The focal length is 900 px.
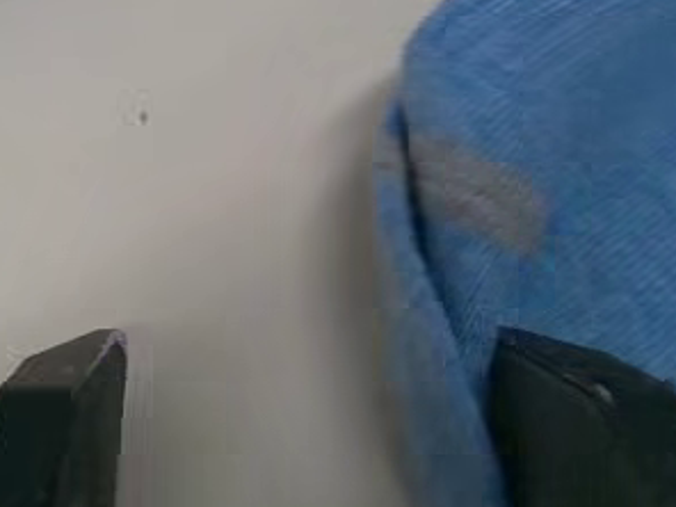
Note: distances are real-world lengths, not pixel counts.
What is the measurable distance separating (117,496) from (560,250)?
57mm

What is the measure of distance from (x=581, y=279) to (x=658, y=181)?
0.020 metres

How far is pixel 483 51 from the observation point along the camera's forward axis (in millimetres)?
104

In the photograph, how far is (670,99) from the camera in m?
0.122

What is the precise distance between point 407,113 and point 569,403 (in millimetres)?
38

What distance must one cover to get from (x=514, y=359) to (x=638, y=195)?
38 millimetres

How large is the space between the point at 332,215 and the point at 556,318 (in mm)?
33

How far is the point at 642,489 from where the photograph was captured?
6.7 cm

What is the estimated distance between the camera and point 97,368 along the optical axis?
0.263ft

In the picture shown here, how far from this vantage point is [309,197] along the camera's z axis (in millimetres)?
122

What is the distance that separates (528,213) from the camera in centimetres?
9.9

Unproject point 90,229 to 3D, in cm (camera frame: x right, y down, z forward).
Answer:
(-3.2, -0.3, 11.4)

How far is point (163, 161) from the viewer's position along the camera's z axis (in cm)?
12.2

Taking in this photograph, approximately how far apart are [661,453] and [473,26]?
55 millimetres

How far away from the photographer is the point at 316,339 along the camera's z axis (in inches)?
4.35

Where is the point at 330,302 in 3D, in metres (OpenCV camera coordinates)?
(-0.001, 0.006, 0.113)

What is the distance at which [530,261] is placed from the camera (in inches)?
3.94

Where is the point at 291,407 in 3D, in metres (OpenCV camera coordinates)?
(-0.006, 0.018, 0.105)
